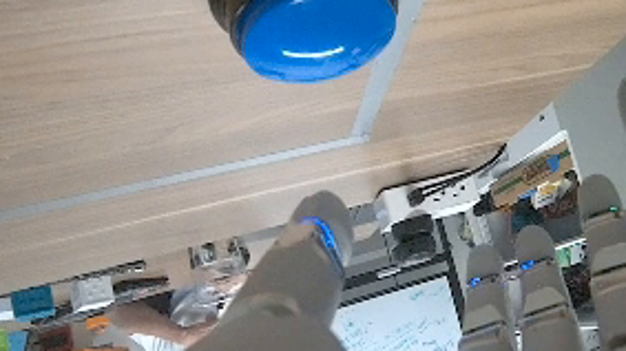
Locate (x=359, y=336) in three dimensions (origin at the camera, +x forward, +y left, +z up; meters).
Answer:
(2.111, -0.209, -0.658)

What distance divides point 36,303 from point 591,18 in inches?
35.92

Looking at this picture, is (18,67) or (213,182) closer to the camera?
(18,67)

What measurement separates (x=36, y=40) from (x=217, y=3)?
0.085 metres

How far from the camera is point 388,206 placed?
0.668m

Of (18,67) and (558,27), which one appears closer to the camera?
(18,67)

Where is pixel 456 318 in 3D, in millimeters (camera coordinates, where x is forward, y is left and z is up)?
(2144, -668, -613)

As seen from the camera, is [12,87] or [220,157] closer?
[12,87]

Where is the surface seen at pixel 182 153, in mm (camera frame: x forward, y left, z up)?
(411, 95, 13)

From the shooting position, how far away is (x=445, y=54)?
0.352m

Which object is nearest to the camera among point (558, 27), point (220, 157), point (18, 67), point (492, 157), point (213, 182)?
point (18, 67)

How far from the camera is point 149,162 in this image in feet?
1.353

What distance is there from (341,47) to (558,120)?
67.97 inches

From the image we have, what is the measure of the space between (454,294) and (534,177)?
674mm

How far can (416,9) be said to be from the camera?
294mm

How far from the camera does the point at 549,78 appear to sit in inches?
17.46

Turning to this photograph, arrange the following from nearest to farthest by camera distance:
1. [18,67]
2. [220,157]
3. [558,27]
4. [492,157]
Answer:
[18,67] < [558,27] < [220,157] < [492,157]

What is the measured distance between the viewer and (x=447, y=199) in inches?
27.52

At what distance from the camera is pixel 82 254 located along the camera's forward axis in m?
0.611

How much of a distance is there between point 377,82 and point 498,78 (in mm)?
121

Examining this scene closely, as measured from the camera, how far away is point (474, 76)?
1.311 ft

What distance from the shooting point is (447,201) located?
0.702m

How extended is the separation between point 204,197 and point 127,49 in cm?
25.9
